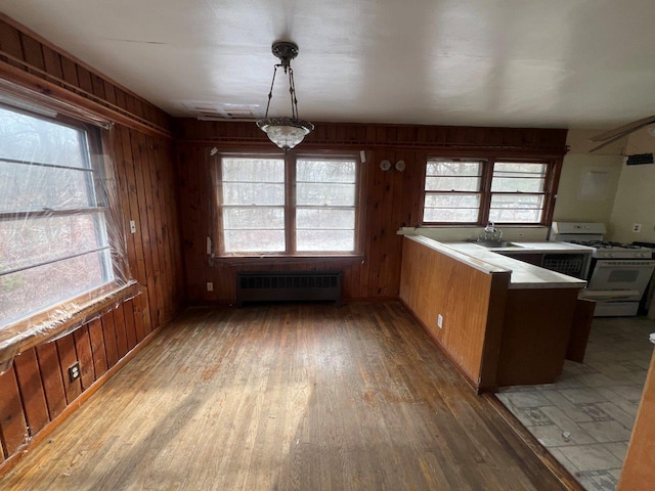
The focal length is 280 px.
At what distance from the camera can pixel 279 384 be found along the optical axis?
2119 mm

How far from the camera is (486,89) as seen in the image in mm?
2189

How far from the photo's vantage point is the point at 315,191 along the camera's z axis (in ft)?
11.4

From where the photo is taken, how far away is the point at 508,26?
1354 millimetres

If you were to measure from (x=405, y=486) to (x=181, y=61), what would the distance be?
275 centimetres

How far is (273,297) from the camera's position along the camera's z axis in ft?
11.4

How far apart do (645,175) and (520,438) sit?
372cm

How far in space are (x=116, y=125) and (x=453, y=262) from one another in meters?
2.96

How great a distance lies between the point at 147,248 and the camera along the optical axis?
2668 millimetres

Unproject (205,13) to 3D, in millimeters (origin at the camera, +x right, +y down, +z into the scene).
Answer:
(-570, -1080, 1304)

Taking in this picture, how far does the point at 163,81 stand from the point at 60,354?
2.00m

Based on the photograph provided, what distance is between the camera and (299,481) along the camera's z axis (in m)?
1.40

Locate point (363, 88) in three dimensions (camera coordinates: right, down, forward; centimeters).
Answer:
(29, -124, 221)

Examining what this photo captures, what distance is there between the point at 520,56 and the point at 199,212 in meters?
3.26

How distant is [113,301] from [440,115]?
11.2 ft

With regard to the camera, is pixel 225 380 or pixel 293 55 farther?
pixel 225 380

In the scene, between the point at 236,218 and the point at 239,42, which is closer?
the point at 239,42

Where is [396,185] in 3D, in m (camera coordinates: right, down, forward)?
(0.86, -0.75, 3.49)

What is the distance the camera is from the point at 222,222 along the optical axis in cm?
344

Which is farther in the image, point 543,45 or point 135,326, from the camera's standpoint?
point 135,326

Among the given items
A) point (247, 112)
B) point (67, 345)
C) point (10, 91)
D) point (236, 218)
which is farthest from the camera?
point (236, 218)

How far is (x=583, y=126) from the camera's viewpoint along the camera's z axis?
327 cm

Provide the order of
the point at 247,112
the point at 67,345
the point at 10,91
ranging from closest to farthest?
the point at 10,91 → the point at 67,345 → the point at 247,112
